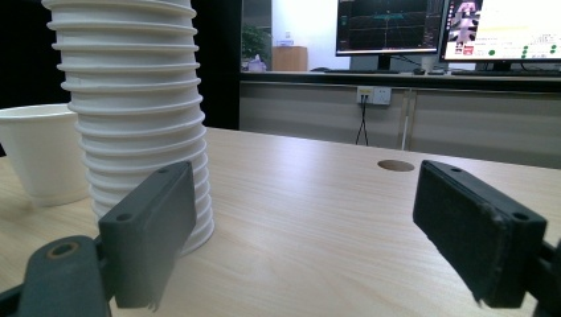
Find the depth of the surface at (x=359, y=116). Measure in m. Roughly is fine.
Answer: 1.59 m
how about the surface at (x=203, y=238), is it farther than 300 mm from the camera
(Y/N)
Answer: N
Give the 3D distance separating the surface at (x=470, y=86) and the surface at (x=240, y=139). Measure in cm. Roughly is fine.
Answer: 127 cm
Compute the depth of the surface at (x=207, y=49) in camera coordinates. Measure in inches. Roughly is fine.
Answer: 55 in
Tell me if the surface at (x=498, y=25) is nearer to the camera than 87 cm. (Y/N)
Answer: N
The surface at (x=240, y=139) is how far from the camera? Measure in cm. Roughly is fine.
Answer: 55 cm
